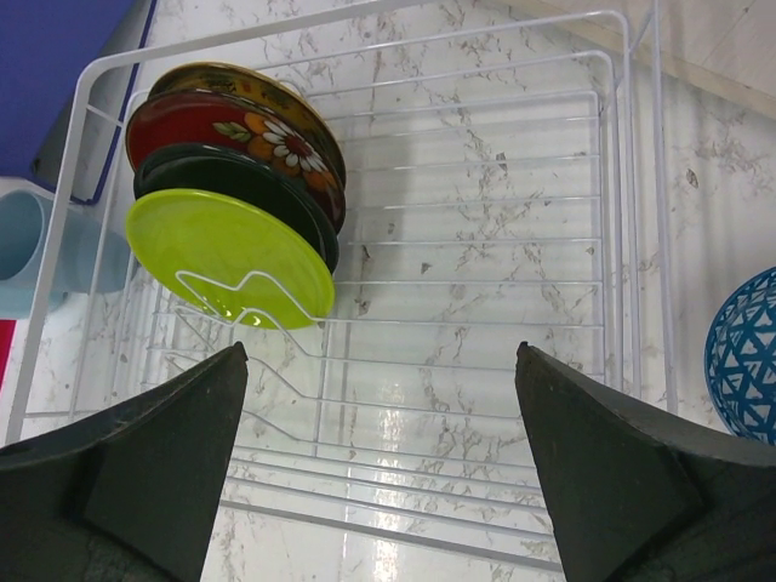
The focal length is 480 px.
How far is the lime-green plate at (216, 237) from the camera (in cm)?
31.4
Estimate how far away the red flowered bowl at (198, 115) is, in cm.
30.7
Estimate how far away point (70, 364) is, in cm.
47.0
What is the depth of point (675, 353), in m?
0.301
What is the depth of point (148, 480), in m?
0.088
